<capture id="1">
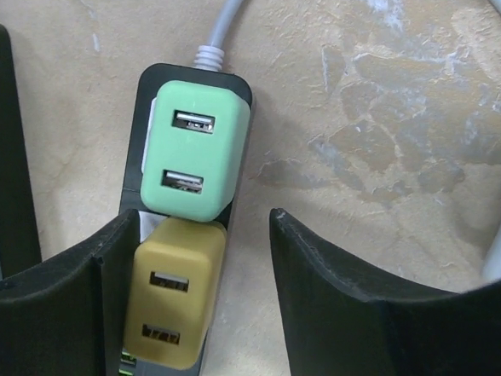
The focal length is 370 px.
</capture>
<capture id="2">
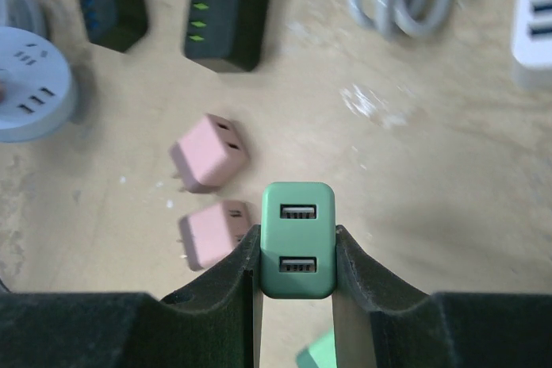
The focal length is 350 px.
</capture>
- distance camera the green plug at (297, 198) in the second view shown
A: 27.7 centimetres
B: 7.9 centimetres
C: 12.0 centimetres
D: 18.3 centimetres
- C
